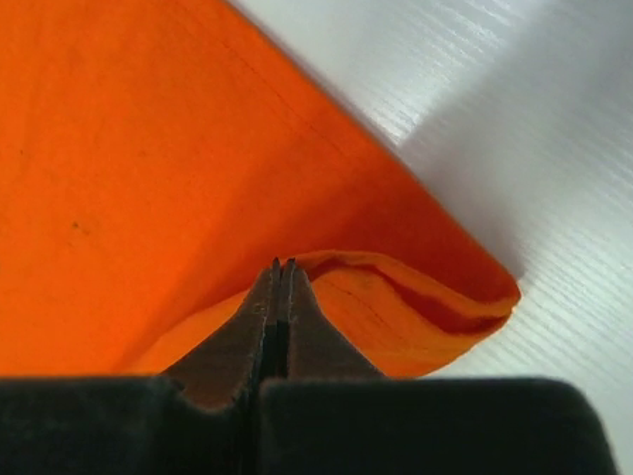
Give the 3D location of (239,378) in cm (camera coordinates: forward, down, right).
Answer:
(8.0, 2.0, -1.1)

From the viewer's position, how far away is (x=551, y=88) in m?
0.17

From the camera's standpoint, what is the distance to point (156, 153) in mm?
245

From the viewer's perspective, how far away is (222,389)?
7.4cm

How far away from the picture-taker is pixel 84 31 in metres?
0.23

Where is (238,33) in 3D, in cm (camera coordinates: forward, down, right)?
(20.2, -7.6, -2.9)

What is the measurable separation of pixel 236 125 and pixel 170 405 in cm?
19.0

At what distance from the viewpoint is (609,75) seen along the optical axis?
159 mm

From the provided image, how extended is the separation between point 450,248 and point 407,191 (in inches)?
1.00

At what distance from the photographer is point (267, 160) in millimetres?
220

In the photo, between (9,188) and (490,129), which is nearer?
(490,129)

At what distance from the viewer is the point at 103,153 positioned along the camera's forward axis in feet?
0.85

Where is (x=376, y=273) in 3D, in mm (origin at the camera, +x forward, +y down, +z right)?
(208, 13, 22)

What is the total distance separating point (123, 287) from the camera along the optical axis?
0.29 metres

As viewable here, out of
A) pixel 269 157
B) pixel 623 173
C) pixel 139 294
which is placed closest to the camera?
pixel 623 173

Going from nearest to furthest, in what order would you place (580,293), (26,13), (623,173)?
(623,173) < (580,293) < (26,13)

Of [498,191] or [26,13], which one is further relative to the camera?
[26,13]

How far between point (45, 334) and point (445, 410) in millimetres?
363

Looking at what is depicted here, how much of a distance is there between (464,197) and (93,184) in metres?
0.18

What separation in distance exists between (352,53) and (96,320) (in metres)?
0.22

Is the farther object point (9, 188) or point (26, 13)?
point (9, 188)

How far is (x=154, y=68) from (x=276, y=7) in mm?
63

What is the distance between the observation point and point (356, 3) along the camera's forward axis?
0.18m
